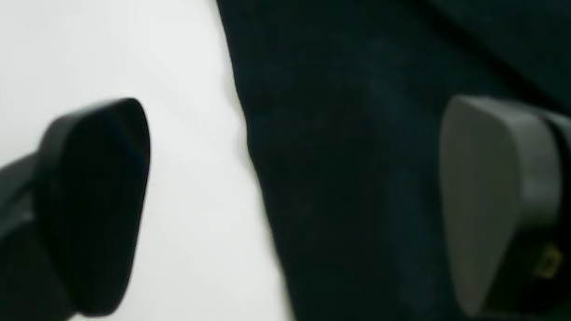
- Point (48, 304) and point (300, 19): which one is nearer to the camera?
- point (48, 304)
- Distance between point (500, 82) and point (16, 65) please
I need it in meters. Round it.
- 0.28 metres
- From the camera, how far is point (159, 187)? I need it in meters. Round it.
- 0.27 metres
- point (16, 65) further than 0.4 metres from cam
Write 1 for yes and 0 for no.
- 0
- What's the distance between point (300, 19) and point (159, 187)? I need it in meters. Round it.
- 0.11 metres
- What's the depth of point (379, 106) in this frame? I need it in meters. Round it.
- 0.24 metres
